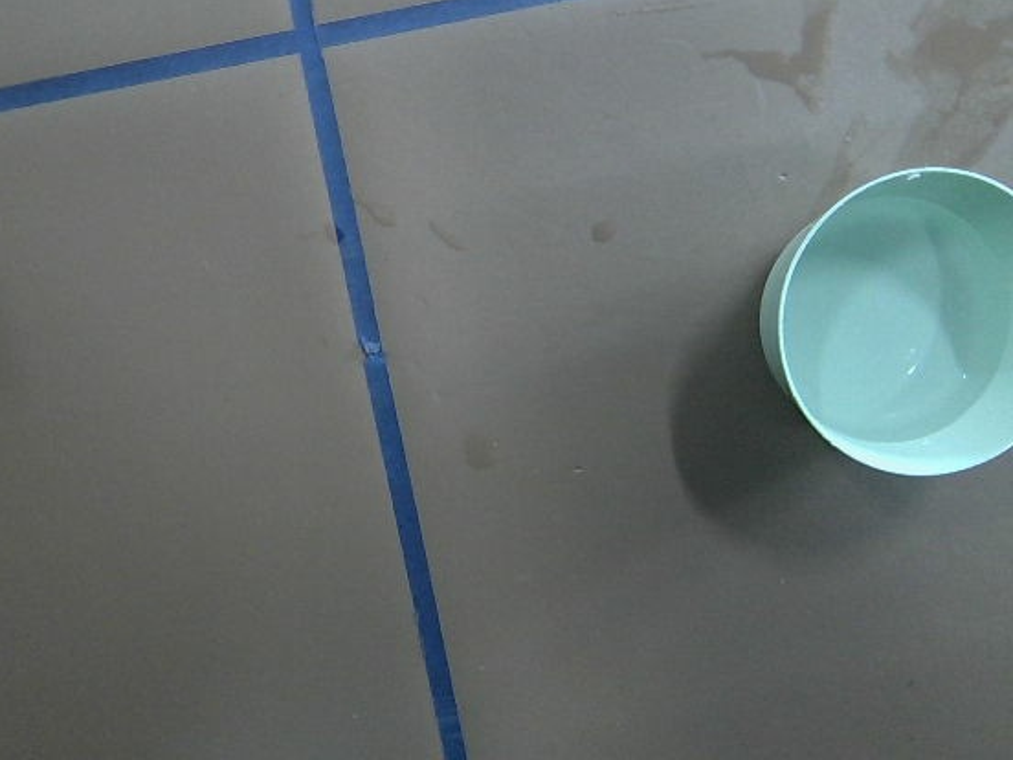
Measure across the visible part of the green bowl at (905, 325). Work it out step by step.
Actual size ≈ 11.7 cm
Edge pixels: (886, 175), (886, 470)
Size in pixels = 470 - 175 = 295 px
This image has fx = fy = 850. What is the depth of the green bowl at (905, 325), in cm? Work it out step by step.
Distance = focal length * actual size / size in pixels = 850 * 11.7 / 295 = 33.7 cm
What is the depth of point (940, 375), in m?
0.363
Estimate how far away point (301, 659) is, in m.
0.364
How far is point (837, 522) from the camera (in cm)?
37.1
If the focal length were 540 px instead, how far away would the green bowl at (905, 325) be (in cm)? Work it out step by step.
Distance = focal length * actual size / size in pixels = 540 * 11.7 / 295 = 21.4 cm
